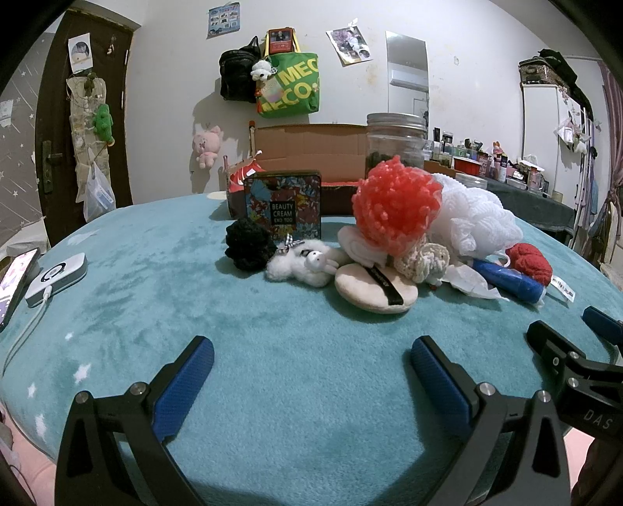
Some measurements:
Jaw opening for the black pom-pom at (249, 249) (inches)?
1.5 inches.
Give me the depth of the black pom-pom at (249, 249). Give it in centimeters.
16.7 centimeters.
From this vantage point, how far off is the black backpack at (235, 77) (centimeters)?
88.0 centimeters.
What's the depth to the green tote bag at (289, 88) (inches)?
36.8 inches.
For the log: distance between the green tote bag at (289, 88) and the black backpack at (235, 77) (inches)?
11.7 inches.
